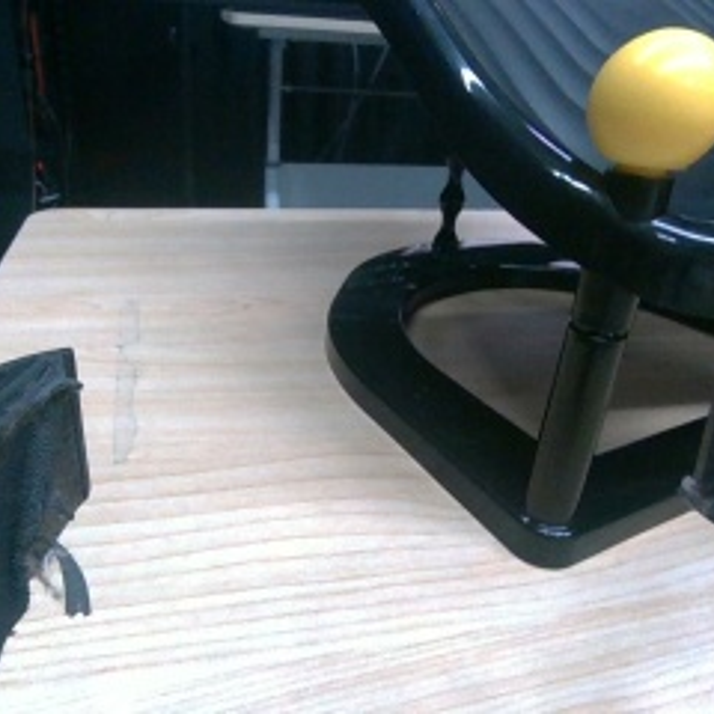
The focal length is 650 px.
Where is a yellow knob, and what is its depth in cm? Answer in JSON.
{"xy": [664, 84], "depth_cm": 13.8}
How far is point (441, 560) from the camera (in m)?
0.201
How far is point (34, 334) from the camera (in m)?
0.316
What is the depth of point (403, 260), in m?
0.396
